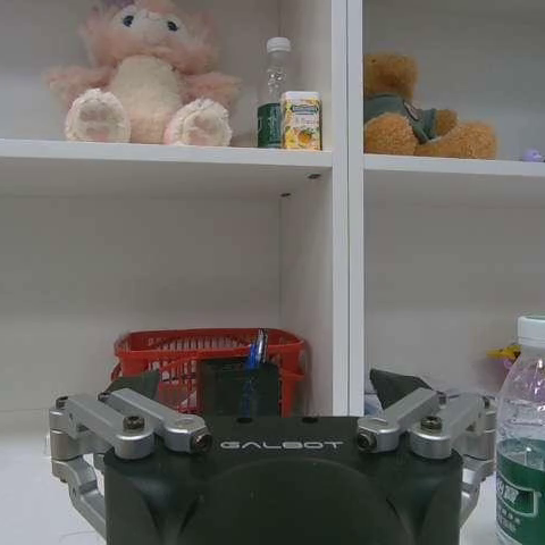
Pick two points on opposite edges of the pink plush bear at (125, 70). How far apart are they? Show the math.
Actual span ≈ 21.3 cm
Endpoints: (56, 68), (222, 74)
Apparent span = √((222 - 56)² + (74 - 68)²) = 166 px
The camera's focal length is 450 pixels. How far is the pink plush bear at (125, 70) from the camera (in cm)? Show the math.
Distance = focal length · actual span / apparent span = 450 · 21.3 / 166 = 57.7 cm
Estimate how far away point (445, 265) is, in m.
0.796
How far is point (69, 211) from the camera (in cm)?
68.0
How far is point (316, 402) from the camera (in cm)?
57.1
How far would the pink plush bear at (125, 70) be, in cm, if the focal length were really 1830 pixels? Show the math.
Distance = focal length · actual span / apparent span = 1830 · 21.3 / 166 = 234.8 cm
